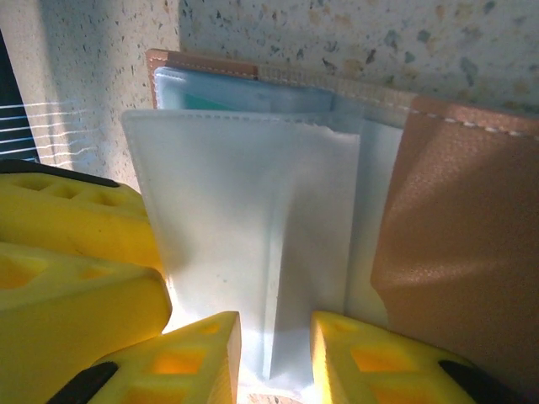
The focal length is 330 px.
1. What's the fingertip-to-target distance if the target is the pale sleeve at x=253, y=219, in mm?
approx 34 millimeters
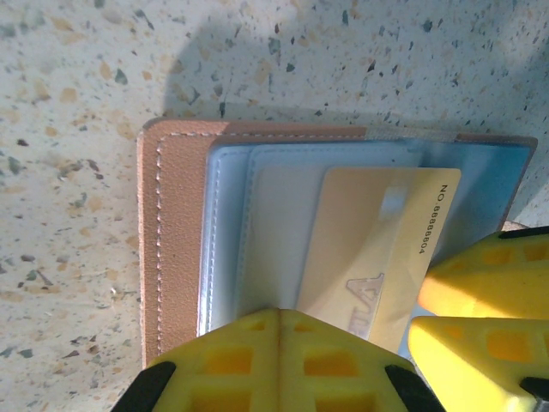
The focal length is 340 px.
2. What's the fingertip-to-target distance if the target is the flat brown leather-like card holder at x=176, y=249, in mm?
approx 37 millimeters
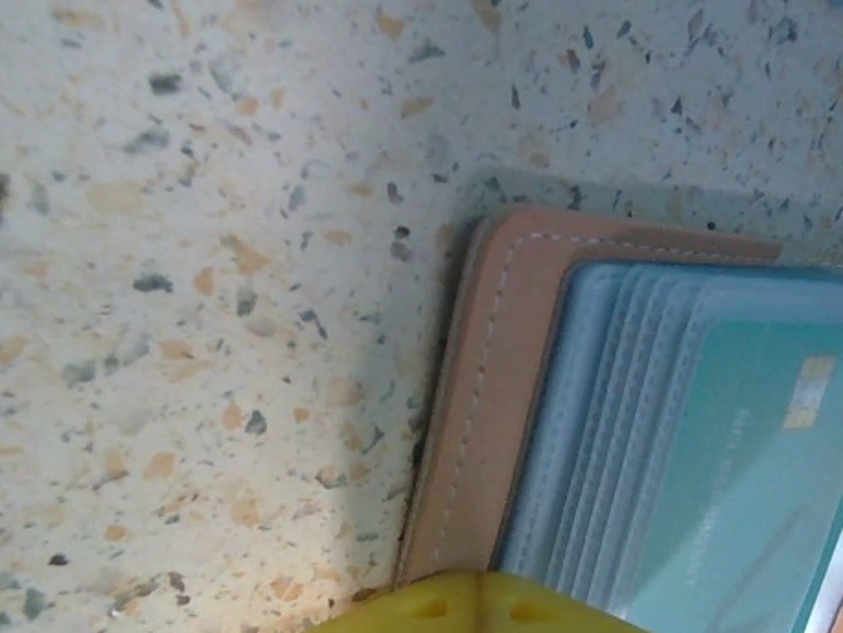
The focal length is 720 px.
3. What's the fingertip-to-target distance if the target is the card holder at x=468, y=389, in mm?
approx 33 millimeters
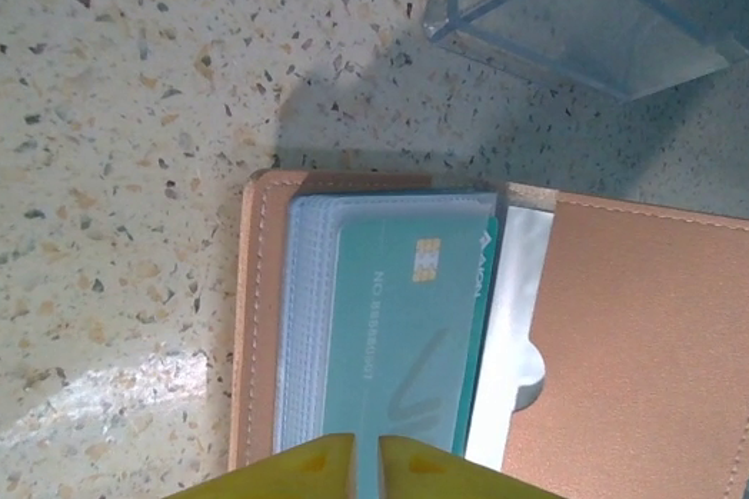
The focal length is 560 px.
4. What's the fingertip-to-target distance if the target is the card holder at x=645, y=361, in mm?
approx 92 millimeters
